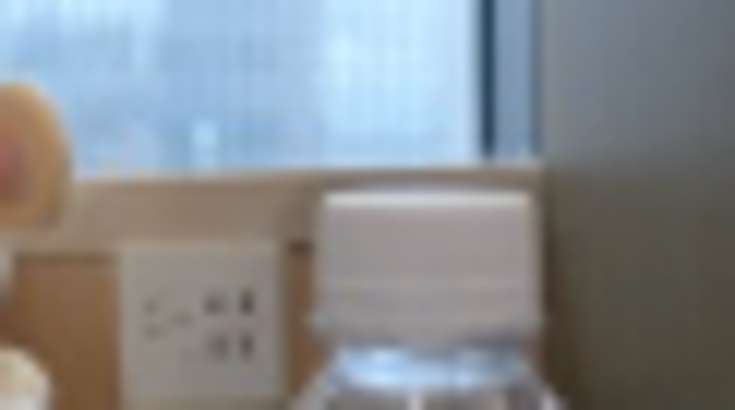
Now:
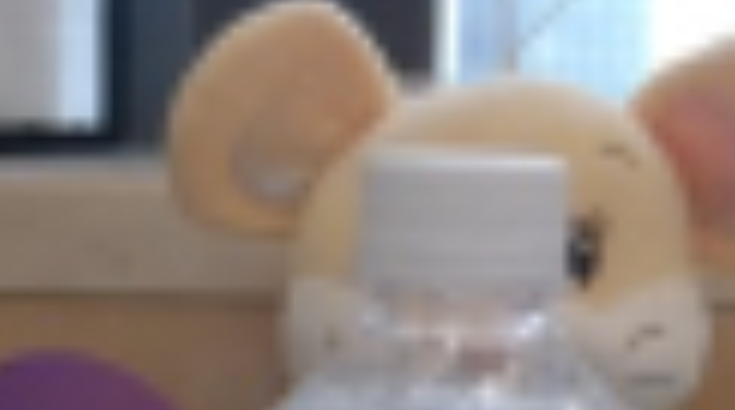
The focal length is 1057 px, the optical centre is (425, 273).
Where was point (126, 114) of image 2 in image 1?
out of view
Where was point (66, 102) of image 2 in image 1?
out of view
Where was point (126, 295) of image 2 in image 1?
out of view
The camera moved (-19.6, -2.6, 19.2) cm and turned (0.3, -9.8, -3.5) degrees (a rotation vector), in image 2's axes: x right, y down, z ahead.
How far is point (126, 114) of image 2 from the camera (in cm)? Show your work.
Match in image 1: out of view, so can't triangulate
Estimated depth ~ 83.4 cm
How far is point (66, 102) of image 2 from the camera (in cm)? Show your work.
Match in image 1: out of view, so can't triangulate
Estimated depth ~ 69.5 cm
